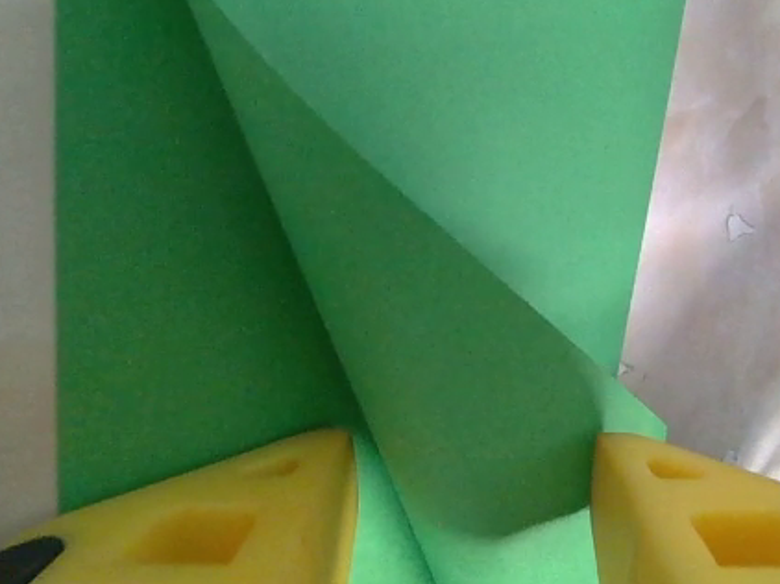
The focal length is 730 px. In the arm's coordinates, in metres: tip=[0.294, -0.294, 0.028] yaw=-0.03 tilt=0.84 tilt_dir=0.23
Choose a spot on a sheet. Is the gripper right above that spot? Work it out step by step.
Sheet: at (442, 122)
Spot straight below the gripper: (472, 467)
Offset right in the image ~ 0.006 m, ignoring height (the point only appears left of the landing spot because of the viewpoint)
Offset up in the image ~ 0.042 m
Image right, in the arm's axes = (cos(yaw), sin(yaw)) = (cos(-0.03), sin(-0.03)) = (1.000, -0.030)
Image up, in the arm's axes = (-sin(yaw), cos(yaw)) = (0.030, 1.000)
Move = offset right * image right + offset up * image up = 0.006 * (1.000, -0.030) + 0.042 * (0.030, 1.000) = (0.007, 0.042) m
Goal = tip + move = (0.294, -0.294) + (0.007, 0.042) = (0.301, -0.252) m
Distance to move = sqrt(0.007**2 + 0.042**2) = 0.043 m
Lined up (within 0.02 m)? 0.043 >= 0.02, so no
